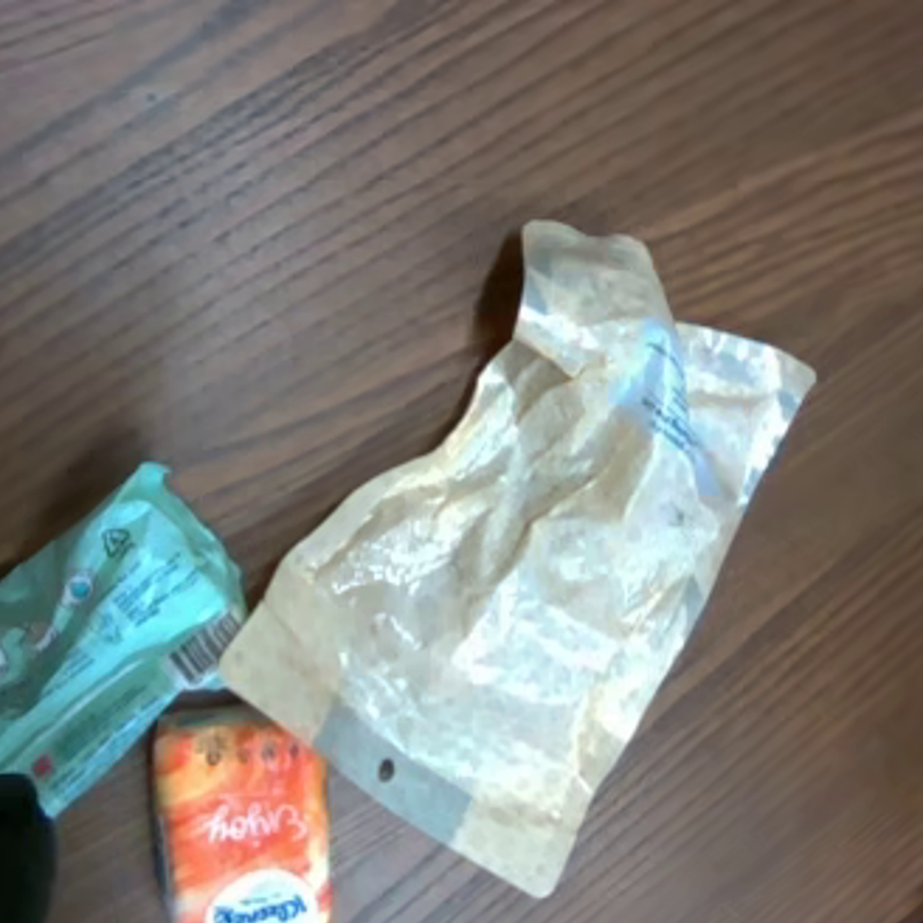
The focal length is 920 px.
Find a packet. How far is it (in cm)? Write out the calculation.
Location: (457, 645)
Edges: (374, 794), (669, 308)
Apparent size = sqrt((669 - 374)**2 + (794 - 308)**2) = 569 px
True size ~ 19.1 cm
Depth = focal length * true size / apparent size = 920 * 19.1 / 569 = 30.9 cm
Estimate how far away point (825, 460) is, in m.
0.38
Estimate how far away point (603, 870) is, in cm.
37.9
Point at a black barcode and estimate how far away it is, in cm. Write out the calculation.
Location: (201, 651)
Edges: (180, 675), (235, 619)
Apparent size = sqrt((235 - 180)**2 + (675 - 619)**2) = 78 px
True size ~ 2.4 cm
Depth = focal length * true size / apparent size = 920 * 2.4 / 78 = 28.3 cm
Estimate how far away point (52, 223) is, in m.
0.27
